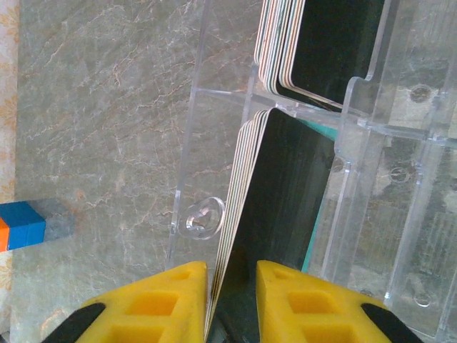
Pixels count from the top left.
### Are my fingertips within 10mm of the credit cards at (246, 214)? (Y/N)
N.

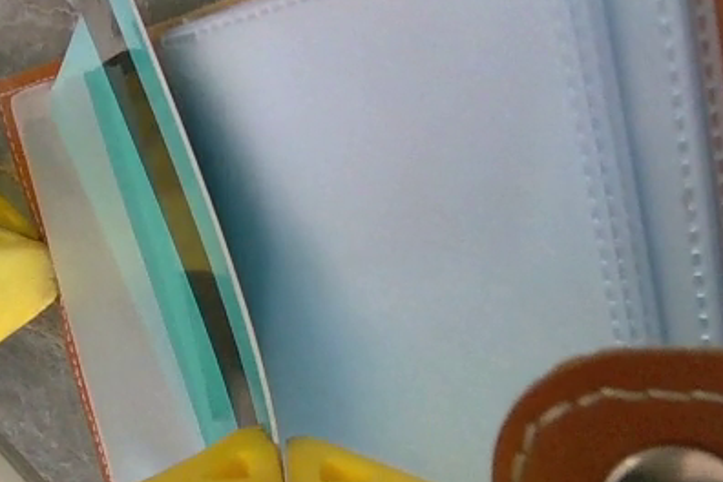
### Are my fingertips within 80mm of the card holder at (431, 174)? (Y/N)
Y.

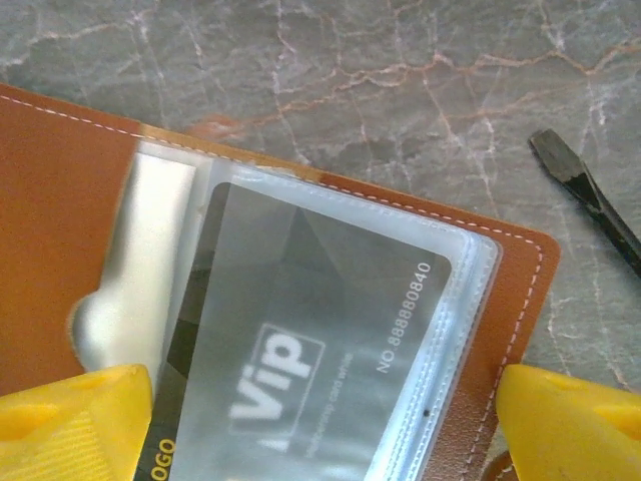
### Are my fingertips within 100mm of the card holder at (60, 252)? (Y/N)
Y.

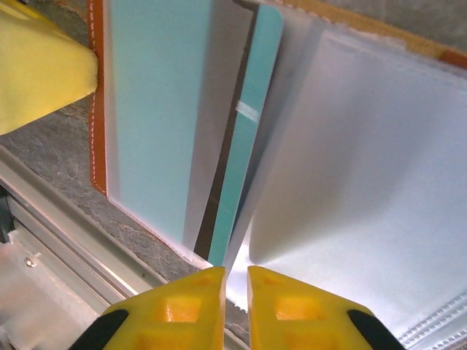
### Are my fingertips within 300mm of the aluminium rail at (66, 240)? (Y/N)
Y.

